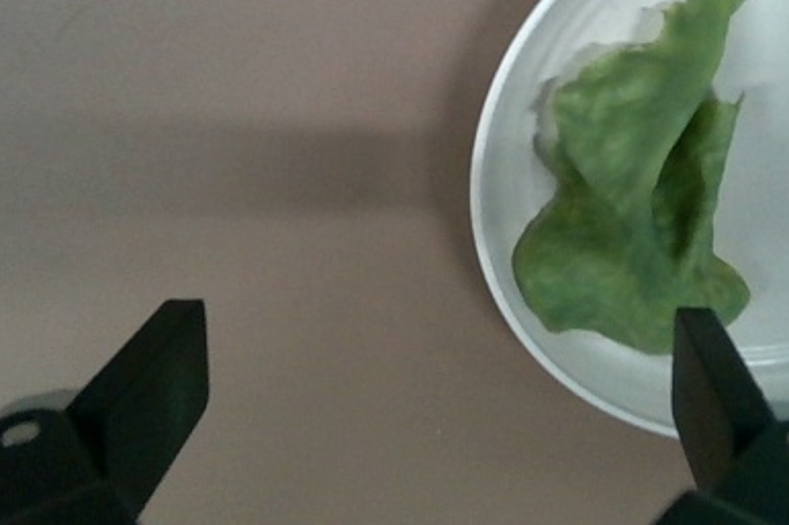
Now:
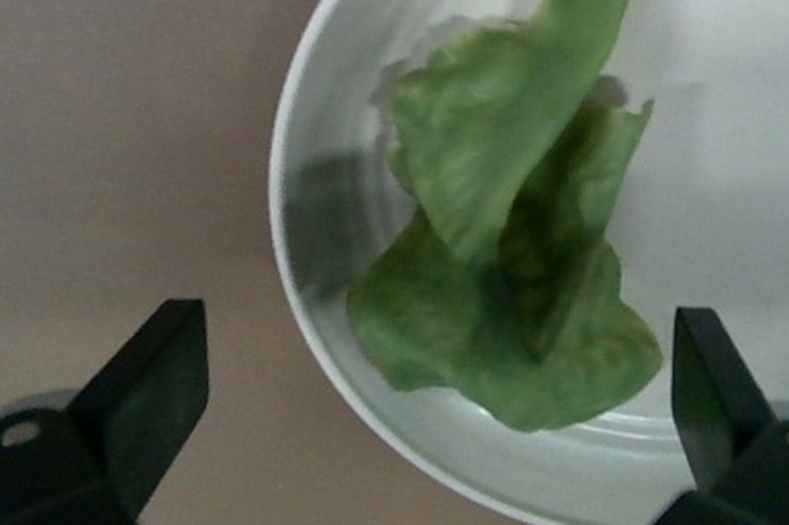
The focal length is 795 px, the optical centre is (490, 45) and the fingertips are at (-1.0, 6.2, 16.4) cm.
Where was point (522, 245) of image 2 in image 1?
[658, 200]
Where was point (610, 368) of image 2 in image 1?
[718, 298]
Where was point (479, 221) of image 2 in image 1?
[637, 182]
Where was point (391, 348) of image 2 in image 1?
[556, 292]
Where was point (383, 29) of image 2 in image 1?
[542, 57]
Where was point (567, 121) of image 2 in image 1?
[696, 108]
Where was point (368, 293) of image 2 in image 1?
[531, 254]
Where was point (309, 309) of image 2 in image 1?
[493, 266]
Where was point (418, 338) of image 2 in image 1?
[582, 278]
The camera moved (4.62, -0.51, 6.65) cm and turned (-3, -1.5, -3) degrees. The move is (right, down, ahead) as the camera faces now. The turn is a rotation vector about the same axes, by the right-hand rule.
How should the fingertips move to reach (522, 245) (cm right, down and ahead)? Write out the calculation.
In image 1: (658, 200)
Lens distortion: small
Corrected for the turn = (658, 200) rotated by (3, 1.5, 3) degrees = (671, 167)
Disparity in x = 671 - 522 = 149 px
Pixels from centre = 671 - 490 = 181 px
Depth = (focal length · move right - pixels from centre · move ahead) / disparity = (795 · 4.62 - 181 · 6.65) / 149 = (3672.9 - 1203.65) / 149 = 2469.25 / 149 = 16.6 cm
Right of the camera = (x - centre x) · depth / focal length = (522 - 490) · 16.6 / 795 = 0.7 cm
Down from the camera = (y - centre y) · depth / focal length = (245 - 45) · 16.6 / 795 = 4.2 cm
Offset = (right, down, depth) - fingertips = (0.7, 4.2, 16.6) - (-1.0, 6.2, 16.4) = (1.7, -2.0, 0.2) cm
Between the fingers? no
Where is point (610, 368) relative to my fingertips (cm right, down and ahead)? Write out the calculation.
In image 1: (718, 298)
Lens distortion: small
Corrected for the turn = (718, 298) rotated by (3, 1.5, 3) degrees = (725, 267)
Disparity in x = 725 - 610 = 115 px
Pixels from centre = 725 - 490 = 235 px
Depth = (focal length · move right - pixels from centre · move ahead) / disparity = (795 · 4.62 - 235 · 6.65) / 115 = (3672.9 - 1562.75) / 115 = 2110.15 / 115 = 18.3 cm
Right of the camera = (x - centre x) · depth / focal length = (610 - 490) · 18.3 / 795 = 2.8 cm
Down from the camera = (y - centre y) · depth / focal length = (368 - 45) · 18.3 / 795 = 7.4 cm
Offset = (right, down, depth) - fingertips = (2.8, 7.4, 18.3) - (-1.0, 6.2, 16.4) = (3.8, 1.2, 1.9) cm
Between the fingers? no
